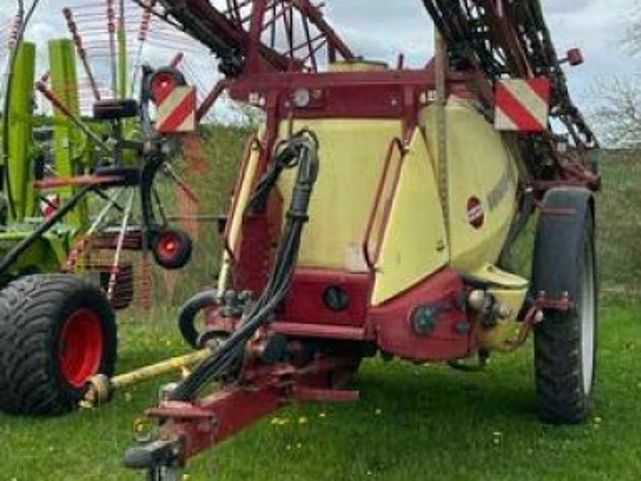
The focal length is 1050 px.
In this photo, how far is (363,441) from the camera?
5.47m

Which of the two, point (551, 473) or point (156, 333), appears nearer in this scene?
point (551, 473)

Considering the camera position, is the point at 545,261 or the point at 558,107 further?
the point at 558,107

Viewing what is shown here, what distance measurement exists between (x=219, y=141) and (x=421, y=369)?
20.3 ft

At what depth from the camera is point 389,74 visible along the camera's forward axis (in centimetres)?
503

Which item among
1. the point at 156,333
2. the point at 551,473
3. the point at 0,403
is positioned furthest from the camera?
the point at 156,333

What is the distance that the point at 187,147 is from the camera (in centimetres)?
776

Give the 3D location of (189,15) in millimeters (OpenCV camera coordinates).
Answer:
(-711, -1218, 5608)

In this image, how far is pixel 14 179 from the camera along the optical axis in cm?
763

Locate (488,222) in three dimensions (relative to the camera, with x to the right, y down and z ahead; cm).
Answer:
(82, -9, 519)

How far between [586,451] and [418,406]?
1.21m

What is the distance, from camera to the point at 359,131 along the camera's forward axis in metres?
4.99

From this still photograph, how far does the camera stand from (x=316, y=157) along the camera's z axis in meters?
4.66

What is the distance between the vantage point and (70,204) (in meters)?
7.20

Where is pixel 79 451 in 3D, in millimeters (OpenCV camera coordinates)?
(-1221, 1065, 5328)

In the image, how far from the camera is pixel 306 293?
4.83 metres

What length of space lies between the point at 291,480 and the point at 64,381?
1.85 m

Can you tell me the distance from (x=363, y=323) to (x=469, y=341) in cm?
52

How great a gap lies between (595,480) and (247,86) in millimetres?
2479

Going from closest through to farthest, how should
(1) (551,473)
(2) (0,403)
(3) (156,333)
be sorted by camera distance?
(1) (551,473), (2) (0,403), (3) (156,333)

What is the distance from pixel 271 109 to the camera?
5209 mm

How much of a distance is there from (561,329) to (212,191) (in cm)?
795

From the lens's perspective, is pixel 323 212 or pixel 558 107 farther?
pixel 558 107
